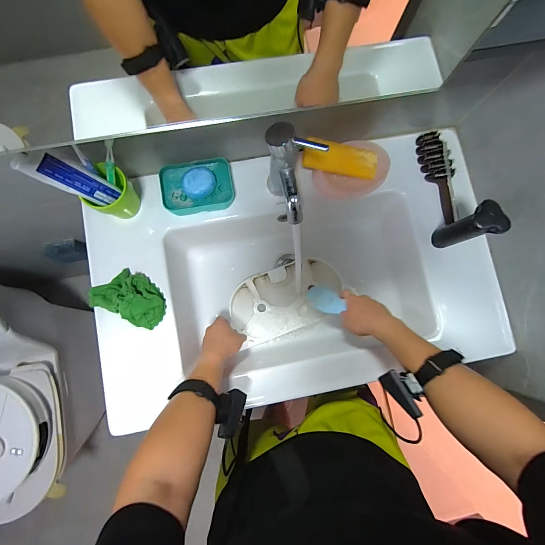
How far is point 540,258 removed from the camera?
0.518m

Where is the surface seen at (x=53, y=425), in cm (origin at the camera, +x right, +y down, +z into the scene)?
(-64.9, 45.4, 89.6)

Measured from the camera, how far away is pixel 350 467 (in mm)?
424

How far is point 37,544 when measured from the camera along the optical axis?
119.1 cm

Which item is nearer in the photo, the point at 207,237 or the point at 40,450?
the point at 207,237

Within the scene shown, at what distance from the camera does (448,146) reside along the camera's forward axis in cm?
62.3

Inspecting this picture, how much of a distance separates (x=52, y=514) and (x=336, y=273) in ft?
5.047

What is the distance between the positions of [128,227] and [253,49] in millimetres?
492

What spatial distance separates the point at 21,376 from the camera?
0.904 m

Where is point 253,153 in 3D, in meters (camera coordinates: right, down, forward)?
(-0.039, -0.242, 0.615)

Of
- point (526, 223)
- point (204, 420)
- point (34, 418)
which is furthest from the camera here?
point (34, 418)

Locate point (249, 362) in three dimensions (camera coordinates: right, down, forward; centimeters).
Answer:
(-4.9, 19.5, 65.2)

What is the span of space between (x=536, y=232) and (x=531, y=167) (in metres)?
0.109

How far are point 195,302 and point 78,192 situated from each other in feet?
1.033

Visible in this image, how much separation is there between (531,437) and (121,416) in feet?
2.053

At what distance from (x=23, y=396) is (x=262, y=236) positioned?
797mm

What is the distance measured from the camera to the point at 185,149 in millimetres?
589

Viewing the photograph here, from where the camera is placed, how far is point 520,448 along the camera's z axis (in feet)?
1.077

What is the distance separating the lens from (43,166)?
1.435 feet

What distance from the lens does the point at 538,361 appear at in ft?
1.821

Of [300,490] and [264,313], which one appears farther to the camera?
[264,313]

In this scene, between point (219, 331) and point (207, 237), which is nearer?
point (219, 331)

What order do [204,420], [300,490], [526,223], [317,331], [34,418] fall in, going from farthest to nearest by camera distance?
[34,418]
[317,331]
[526,223]
[204,420]
[300,490]
